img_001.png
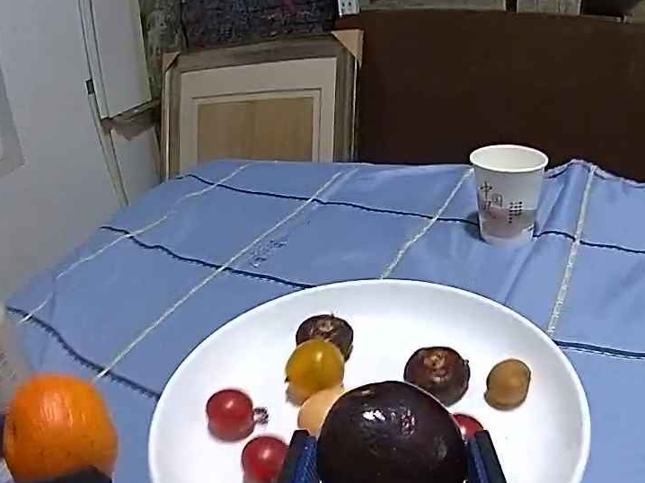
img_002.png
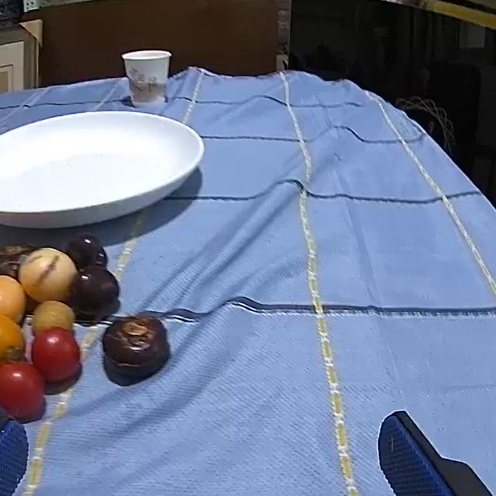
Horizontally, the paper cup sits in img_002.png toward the left.
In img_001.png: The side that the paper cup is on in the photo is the right.
